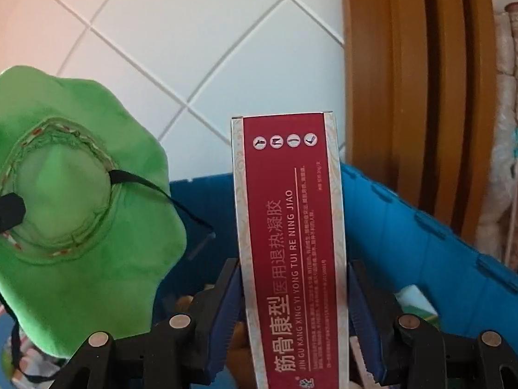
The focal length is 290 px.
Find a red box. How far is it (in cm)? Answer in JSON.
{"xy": [286, 158], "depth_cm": 11.4}
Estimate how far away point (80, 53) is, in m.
0.585
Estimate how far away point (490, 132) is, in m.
0.718
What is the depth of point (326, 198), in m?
0.115
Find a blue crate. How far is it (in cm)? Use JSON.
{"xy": [402, 246], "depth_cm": 37.5}
